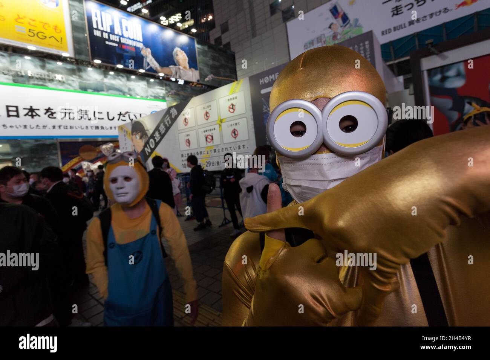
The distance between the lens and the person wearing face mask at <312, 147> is 44.2 centimetres.
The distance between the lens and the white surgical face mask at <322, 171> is 45.3 centimetres.
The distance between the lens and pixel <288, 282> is 39.9 centimetres.
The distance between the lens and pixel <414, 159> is 33.3 centimetres.
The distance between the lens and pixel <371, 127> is 43.2 centimetres.
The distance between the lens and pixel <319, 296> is 39.1 centimetres.
